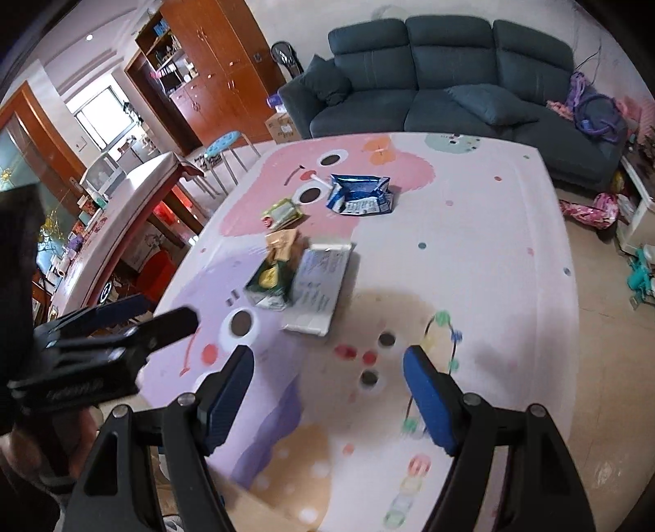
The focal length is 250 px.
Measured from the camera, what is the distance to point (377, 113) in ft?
3.768

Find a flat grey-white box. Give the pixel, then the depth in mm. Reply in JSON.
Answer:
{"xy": [324, 282], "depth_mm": 289}

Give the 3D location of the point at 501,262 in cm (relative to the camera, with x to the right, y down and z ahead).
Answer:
(21.0, -2.4, 25.1)

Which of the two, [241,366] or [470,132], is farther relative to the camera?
[470,132]

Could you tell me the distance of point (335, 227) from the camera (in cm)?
36.2

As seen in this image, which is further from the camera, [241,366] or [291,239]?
[291,239]

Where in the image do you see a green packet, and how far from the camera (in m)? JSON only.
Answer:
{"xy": [270, 282], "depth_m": 0.299}

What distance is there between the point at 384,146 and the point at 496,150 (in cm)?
23.0

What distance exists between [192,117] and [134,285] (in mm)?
2267

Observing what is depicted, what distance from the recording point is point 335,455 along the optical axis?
0.672 feet

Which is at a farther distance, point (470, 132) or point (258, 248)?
point (470, 132)

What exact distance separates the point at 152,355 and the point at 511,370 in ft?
1.722

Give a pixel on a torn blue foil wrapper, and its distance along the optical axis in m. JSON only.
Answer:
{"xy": [360, 194], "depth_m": 0.361}

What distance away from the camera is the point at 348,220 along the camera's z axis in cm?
36.2

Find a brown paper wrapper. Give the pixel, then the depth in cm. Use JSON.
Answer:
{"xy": [281, 242], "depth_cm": 32.6}

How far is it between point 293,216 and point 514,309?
1.110 ft

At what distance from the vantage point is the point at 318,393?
0.246 metres

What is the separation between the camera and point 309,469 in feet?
0.665

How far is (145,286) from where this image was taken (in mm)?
1241

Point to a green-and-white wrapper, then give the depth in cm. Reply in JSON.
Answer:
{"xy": [283, 213], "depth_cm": 39.7}

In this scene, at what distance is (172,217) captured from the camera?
79.07 inches

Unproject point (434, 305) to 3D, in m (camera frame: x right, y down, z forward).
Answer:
(0.116, 0.025, 0.255)
